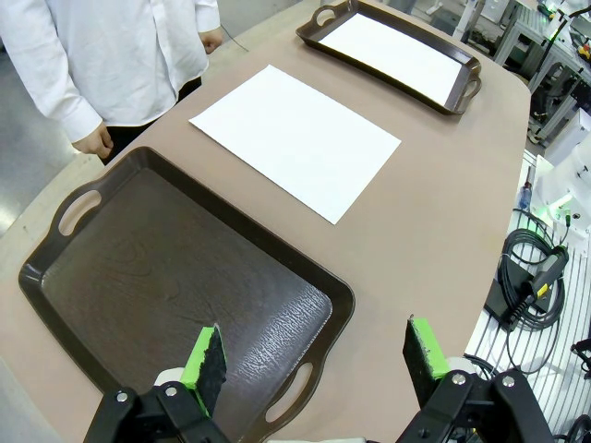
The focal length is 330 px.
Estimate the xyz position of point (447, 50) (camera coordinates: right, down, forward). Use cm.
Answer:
(37.5, -43.4, 68.8)

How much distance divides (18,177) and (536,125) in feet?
9.425

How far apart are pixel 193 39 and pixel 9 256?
121.8 cm

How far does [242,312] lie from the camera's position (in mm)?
391

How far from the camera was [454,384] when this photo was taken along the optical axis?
8.8 centimetres

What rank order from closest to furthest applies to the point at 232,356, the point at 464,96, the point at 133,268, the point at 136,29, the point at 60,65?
the point at 232,356 < the point at 133,268 < the point at 60,65 < the point at 136,29 < the point at 464,96

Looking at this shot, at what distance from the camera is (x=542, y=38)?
1.062m

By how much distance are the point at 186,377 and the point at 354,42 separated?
2.413 feet

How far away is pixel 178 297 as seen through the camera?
1.279 feet

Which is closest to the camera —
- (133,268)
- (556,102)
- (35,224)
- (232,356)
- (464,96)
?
(232,356)

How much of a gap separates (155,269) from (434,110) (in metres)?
0.565

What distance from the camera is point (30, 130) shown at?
4.053 ft

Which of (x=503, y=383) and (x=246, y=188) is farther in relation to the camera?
(x=246, y=188)

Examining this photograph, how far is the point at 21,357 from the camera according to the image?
328mm

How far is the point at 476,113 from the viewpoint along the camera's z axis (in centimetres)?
61.0

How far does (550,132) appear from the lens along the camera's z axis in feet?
5.105

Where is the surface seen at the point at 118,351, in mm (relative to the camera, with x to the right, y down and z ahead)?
(-216, 153, 351)

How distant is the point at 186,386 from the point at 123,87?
2.208 feet

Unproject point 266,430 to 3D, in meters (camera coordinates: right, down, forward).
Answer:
(-0.031, 0.223, 0.318)

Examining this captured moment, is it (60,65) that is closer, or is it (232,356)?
(232,356)

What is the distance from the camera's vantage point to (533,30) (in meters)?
1.066

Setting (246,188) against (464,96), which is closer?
(246,188)

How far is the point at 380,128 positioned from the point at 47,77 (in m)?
0.612
